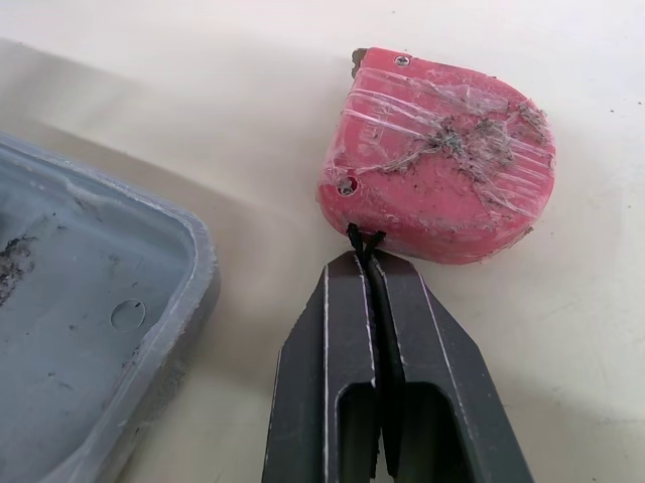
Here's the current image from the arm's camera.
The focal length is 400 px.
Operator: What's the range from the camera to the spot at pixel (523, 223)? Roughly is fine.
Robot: 9cm
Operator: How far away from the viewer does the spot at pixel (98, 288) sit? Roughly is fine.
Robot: 10cm
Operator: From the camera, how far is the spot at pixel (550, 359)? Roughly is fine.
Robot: 9cm
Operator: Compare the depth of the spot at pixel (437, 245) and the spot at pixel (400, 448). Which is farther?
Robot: the spot at pixel (437, 245)
